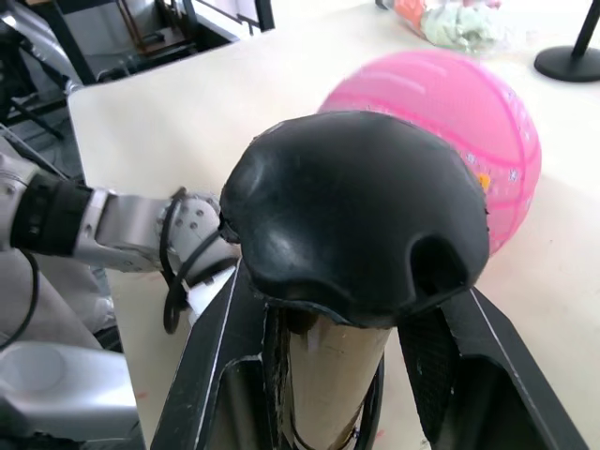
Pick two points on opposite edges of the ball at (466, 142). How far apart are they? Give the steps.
Physical span ~ 14.6 cm
Edges: (371, 63), (531, 196)
Apparent span = sqrt((531 - 371)**2 + (196 - 63)**2) = 208 px
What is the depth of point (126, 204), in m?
0.287
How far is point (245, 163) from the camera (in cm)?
6.4
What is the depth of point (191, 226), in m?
0.278
